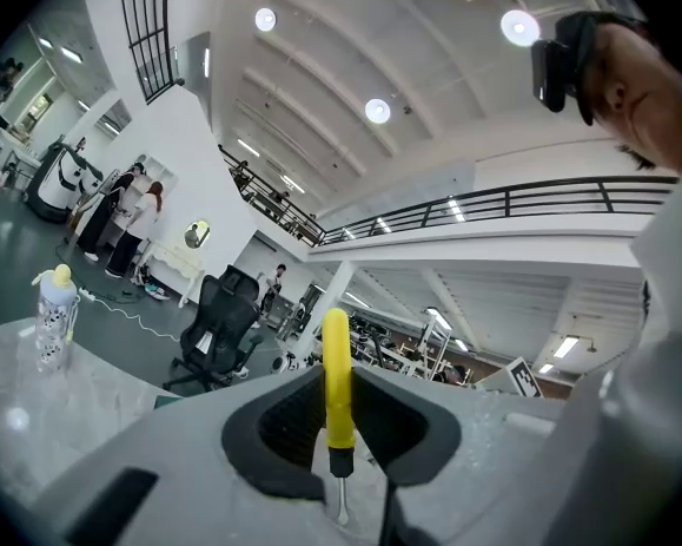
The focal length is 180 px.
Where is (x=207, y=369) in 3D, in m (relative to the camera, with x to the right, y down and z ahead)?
(-0.973, 0.703, 1.018)

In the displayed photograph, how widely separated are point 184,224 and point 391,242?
12.106 ft

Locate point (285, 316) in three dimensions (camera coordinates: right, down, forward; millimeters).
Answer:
(-2030, 1597, 6248)

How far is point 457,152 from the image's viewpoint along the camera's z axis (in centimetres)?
309.1

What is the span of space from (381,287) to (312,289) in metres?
2.651

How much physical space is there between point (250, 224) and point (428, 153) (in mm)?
4570

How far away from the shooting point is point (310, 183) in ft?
22.860

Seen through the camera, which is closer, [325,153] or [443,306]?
[443,306]

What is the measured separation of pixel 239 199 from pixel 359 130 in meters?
4.007

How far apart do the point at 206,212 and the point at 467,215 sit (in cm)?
446.0

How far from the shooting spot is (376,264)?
3.088 metres

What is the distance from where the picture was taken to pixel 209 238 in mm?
2912

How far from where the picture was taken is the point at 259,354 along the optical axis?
2843 mm

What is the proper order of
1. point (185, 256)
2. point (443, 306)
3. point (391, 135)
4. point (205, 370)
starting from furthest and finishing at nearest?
point (391, 135) → point (443, 306) → point (185, 256) → point (205, 370)

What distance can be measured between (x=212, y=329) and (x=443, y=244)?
2.529m

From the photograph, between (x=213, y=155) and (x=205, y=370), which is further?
(x=213, y=155)

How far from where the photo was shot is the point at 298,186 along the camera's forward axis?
22.707 feet

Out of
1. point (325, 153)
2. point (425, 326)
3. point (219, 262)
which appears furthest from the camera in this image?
point (325, 153)

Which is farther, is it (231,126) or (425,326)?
(231,126)

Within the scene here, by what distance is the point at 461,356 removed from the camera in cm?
479.8

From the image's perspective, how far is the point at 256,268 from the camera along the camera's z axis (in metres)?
5.181

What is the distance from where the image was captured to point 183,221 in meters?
2.562

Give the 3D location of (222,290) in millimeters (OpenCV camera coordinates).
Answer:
(-854, 123, 1134)
